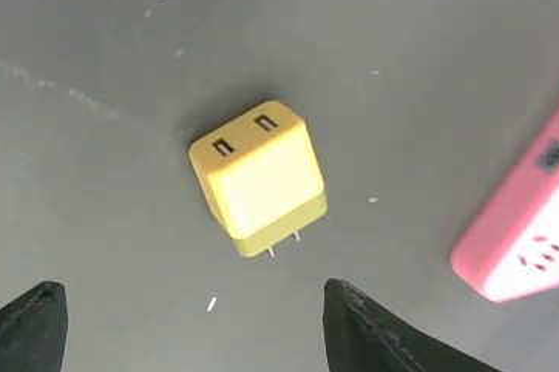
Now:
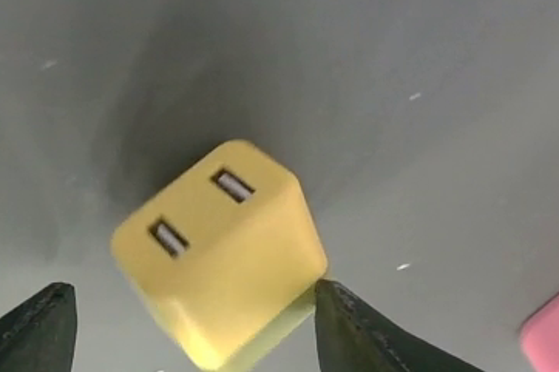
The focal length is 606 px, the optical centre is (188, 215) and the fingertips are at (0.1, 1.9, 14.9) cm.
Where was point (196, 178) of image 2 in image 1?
[244, 120]
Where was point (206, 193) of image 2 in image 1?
[249, 127]
